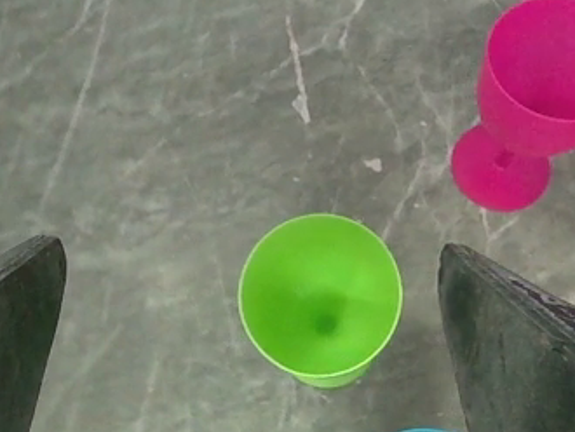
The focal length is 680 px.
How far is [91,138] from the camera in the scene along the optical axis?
1.865 feet

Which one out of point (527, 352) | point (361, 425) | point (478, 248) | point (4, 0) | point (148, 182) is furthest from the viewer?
point (4, 0)

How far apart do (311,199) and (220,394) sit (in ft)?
0.53

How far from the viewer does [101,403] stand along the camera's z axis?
504mm

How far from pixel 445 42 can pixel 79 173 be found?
1.069 ft

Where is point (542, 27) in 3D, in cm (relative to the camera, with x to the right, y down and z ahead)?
(15.1, -11.2, 40.4)

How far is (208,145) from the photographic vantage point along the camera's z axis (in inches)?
22.03

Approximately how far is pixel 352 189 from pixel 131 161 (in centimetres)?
18.3

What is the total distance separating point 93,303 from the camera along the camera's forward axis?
52.6 centimetres

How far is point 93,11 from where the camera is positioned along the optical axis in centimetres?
60.7

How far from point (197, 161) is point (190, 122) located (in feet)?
0.12

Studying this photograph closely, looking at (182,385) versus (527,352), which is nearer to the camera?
(527,352)

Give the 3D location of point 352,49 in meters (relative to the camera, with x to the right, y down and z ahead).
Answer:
(0.055, -0.142, 0.577)

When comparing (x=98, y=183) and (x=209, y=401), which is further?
(x=98, y=183)

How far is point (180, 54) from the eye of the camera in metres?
0.59

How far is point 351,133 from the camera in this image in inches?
21.83

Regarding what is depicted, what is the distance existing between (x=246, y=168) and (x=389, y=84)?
0.14 meters

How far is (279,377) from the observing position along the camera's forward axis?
19.75 inches

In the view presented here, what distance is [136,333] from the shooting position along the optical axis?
1.696 ft

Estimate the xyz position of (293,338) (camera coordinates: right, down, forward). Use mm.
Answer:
(3, 76, 430)

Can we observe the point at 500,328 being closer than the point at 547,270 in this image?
Yes

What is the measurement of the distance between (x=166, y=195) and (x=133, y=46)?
0.482ft

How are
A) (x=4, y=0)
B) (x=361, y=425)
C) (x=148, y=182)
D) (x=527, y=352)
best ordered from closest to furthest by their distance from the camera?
(x=527, y=352)
(x=361, y=425)
(x=148, y=182)
(x=4, y=0)
